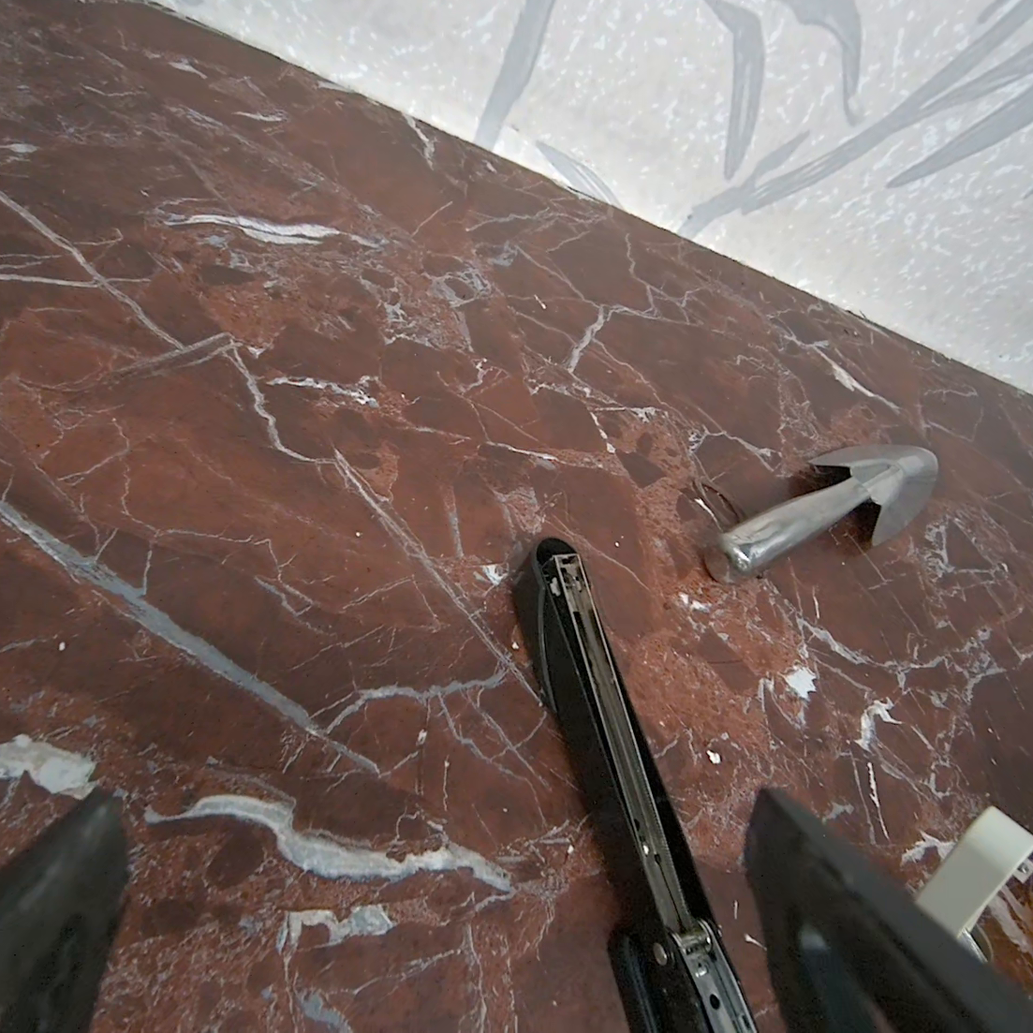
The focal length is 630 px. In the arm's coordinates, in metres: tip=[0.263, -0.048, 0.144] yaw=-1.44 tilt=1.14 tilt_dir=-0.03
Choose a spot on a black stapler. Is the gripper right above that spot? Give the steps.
Black stapler: pixel (598, 716)
Going straight down, the gripper lands at: (279, 913)
Offset right in the picture ≈ 0.112 m
Offset up in the picture ≈ 0.060 m
Picture right, in the arm's axes = (cos(yaw), sin(yaw)) = (cos(-1.44), sin(-1.44)) = (0.130, -0.991)
Picture up, in the arm's axes = (-sin(yaw), cos(yaw)) = (0.991, 0.130)
Move = offset right * picture right + offset up * picture up = 0.112 * (0.130, -0.991) + 0.060 * (0.991, 0.130) = (0.074, -0.103) m
New position = tip + move = (0.263, -0.048) + (0.074, -0.103) = (0.337, -0.151) m
Distance to move = sqrt(0.074^2 + (-0.103)^2) = 0.127 m
Lined up (within 0.02 m)? 0.127 >= 0.02, so no
